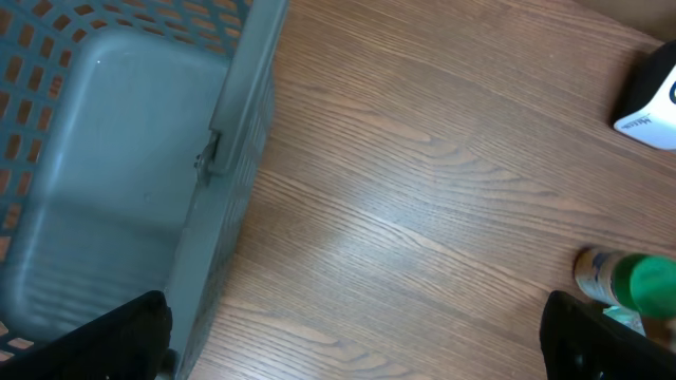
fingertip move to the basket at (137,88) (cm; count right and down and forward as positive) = [-24.1, -0.4, +34.7]
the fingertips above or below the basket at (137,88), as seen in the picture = below
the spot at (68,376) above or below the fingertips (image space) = below
